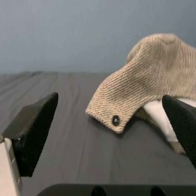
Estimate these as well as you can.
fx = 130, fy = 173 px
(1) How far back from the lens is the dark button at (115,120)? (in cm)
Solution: approx. 31.8 cm
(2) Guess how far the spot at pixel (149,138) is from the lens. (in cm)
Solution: approx. 30.6 cm
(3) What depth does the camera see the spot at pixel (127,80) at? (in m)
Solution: approx. 0.316 m
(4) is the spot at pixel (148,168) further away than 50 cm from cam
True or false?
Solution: false
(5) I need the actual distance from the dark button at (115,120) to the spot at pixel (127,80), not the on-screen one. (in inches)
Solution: approx. 3.0 in
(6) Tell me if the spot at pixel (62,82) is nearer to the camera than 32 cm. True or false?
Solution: false
